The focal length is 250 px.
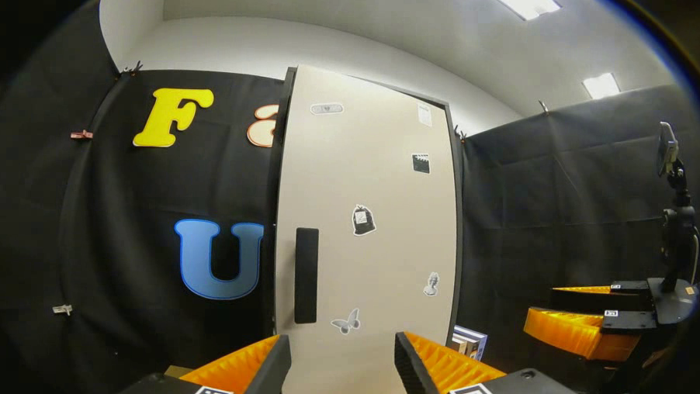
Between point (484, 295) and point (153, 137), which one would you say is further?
point (484, 295)

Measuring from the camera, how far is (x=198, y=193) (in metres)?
0.744

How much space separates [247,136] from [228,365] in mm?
930

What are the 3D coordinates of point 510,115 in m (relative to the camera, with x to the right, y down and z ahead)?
(1.861, -1.126, 2.321)

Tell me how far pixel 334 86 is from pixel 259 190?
526mm

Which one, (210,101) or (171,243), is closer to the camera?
(171,243)

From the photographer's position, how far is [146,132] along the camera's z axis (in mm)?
684

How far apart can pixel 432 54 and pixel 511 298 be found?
89.78 inches

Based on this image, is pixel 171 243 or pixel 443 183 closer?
pixel 443 183

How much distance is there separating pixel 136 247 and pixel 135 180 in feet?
0.884

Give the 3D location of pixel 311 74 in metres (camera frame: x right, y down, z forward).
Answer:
(-0.078, -0.300, 0.468)

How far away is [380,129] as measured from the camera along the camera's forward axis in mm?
473

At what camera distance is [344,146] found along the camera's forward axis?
1.429 ft

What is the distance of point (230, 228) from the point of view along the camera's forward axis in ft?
2.511

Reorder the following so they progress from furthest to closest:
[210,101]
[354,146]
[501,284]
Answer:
[501,284] → [210,101] → [354,146]

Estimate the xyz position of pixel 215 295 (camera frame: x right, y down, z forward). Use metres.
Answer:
(-0.454, 0.370, 0.684)

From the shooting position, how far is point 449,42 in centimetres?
165.4

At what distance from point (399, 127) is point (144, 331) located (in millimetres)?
1085

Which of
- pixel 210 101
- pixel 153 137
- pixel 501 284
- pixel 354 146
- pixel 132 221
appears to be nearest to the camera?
pixel 354 146

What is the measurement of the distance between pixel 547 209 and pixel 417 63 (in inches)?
63.16

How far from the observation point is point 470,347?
0.541 metres

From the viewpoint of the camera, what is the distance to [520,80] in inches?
74.31

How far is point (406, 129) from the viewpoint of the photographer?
492 mm
